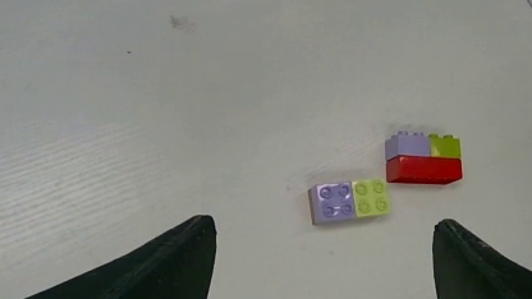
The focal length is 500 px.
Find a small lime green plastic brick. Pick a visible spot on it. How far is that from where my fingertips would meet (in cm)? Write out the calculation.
Where the fingertips would meet: pixel (320, 228), depth ≈ 14.9 cm
Small lime green plastic brick: pixel (371, 194), depth ≈ 43.4 cm
Ahead = object depth - fingertip depth = 43.4 - 14.9 = 28.5 cm
Right of the fingertips ≈ 3.4 cm
Down from the fingertips ≈ 0.4 cm
Straight-line distance = √(ahead² + right² + down²) = √(28.5² + 3.4² + 0.4²) = 28.7 cm
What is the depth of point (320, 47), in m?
0.480
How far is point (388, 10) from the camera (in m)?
0.511
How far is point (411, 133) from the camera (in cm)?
49.0
